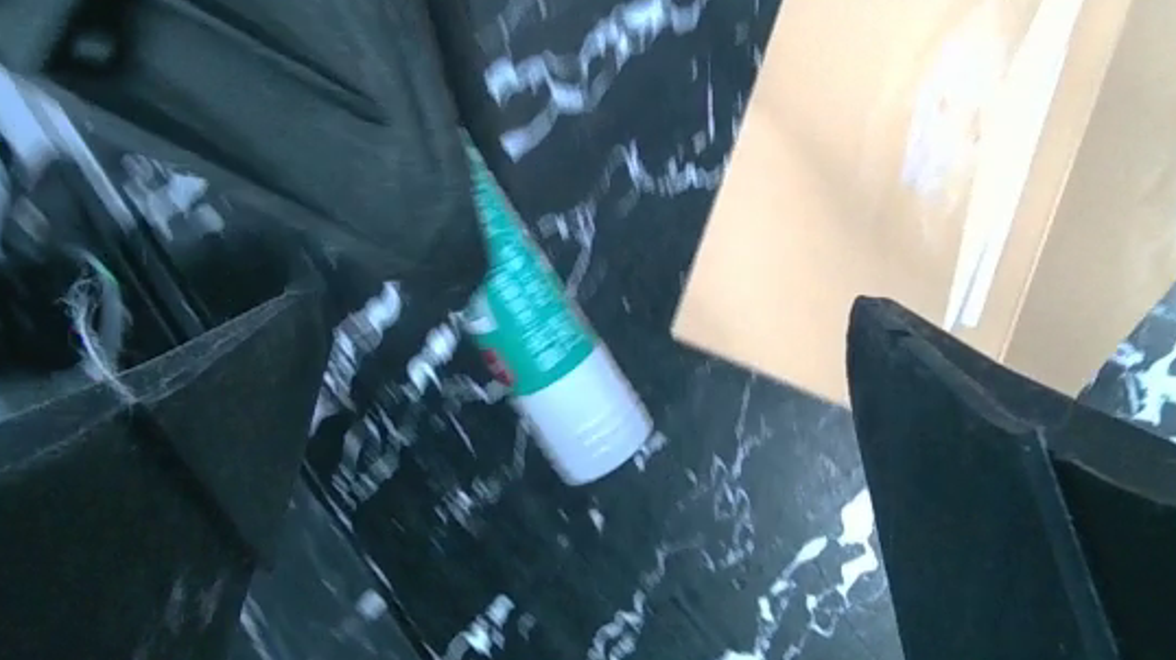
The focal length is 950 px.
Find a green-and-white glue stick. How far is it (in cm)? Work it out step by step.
Location: (578, 407)
Edge pixels: (477, 347), (563, 291)
Apparent size = √((563 - 477)² + (347 - 291)²) = 103 px
Real size ≈ 1.9 cm
Distance = focal length · real size / apparent size = 950 · 1.9 / 103 = 17.5 cm
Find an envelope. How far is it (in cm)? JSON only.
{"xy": [1010, 138], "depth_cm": 30.8}
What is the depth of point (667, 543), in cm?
34.8
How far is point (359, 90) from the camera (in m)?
0.16
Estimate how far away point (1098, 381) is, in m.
0.29
